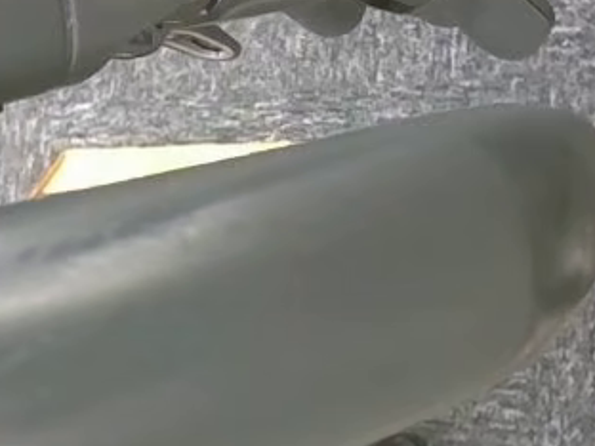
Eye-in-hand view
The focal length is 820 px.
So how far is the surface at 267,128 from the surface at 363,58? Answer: 10.5 centimeters or so.
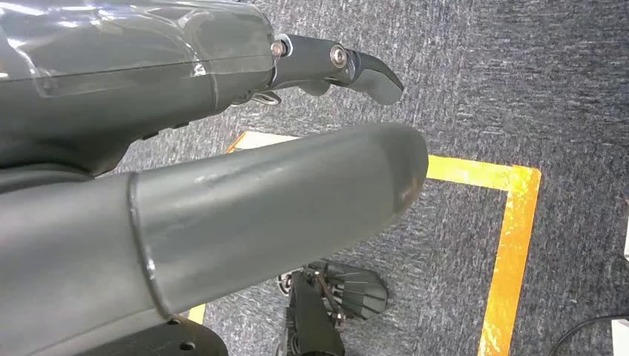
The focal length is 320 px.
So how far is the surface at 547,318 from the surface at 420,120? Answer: 39.3 centimeters or so.
